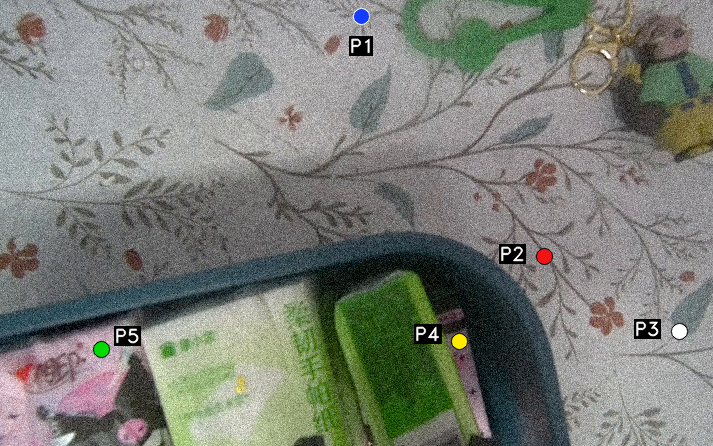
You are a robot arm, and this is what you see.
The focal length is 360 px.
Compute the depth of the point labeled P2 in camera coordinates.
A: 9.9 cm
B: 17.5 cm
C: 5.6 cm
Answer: B
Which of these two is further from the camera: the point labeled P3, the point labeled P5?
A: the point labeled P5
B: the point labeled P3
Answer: B
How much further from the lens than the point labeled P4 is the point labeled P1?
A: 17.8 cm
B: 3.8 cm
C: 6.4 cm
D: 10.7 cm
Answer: B
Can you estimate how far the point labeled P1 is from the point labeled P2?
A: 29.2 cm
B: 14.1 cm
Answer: B
